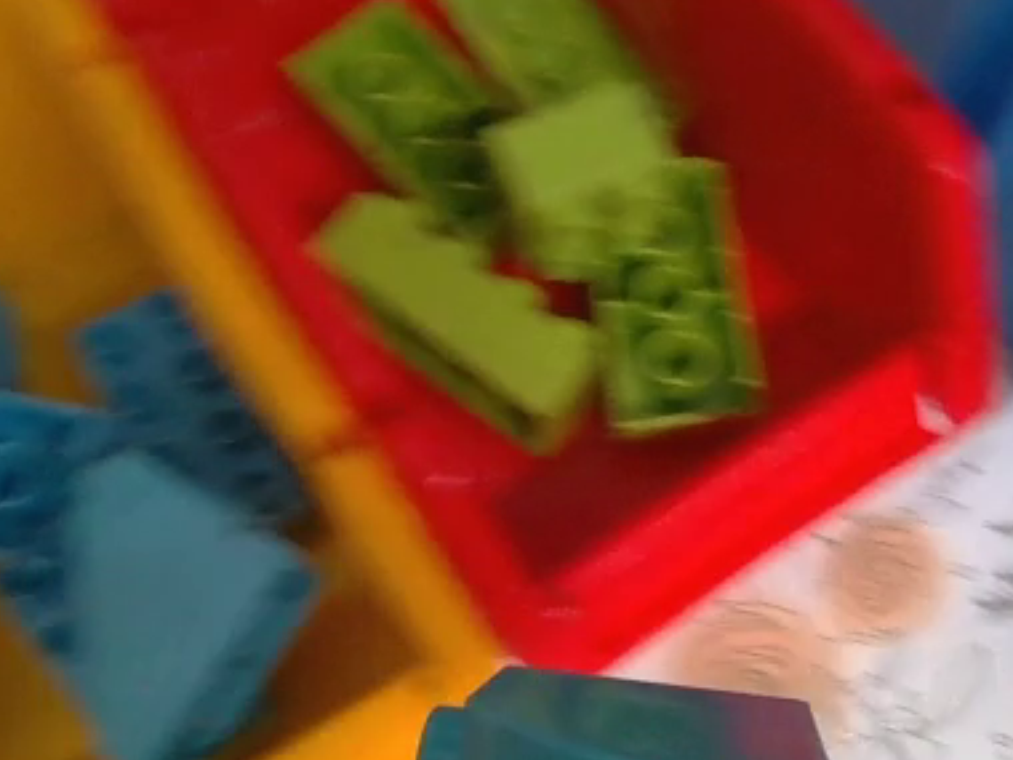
Along the camera's viewing axis, the green brick located at 382,78 is 24.8 cm out.
The physical width of the blue brick located at 193,604 comes out to 4.4 cm.
By my estimate, the blue brick located at 193,604 is 18.7 cm from the camera.
The distance separating the blue brick located at 193,604 and the green brick located at 382,78 is roughly 13.6 cm.
